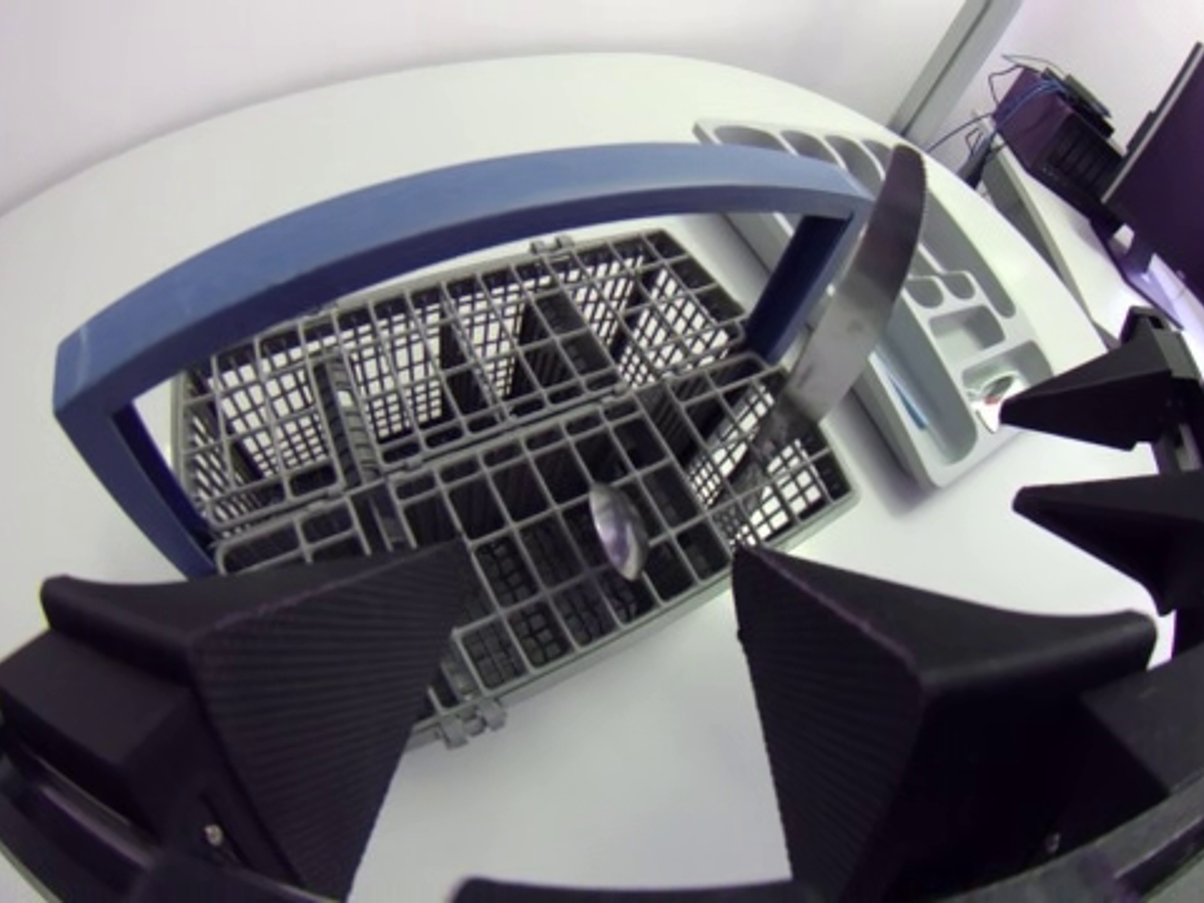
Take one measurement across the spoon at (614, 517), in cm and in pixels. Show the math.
True size ≈ 2.8 cm
Opposite edges: (601, 485), (639, 575)
Size in pixels = √((639 − 601)² + (575 − 485)²) = 98 px
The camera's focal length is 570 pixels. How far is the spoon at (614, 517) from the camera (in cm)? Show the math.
Distance from the camera = focal length × true size / size in pixels = 570 × 2.8 / 98 = 16.3 cm
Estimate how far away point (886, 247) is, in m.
0.118
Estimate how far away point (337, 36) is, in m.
0.428
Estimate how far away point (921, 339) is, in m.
0.404
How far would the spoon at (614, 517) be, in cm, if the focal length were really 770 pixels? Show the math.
Distance from the camera = focal length × true size / size in pixels = 770 × 2.8 / 98 = 22.0 cm
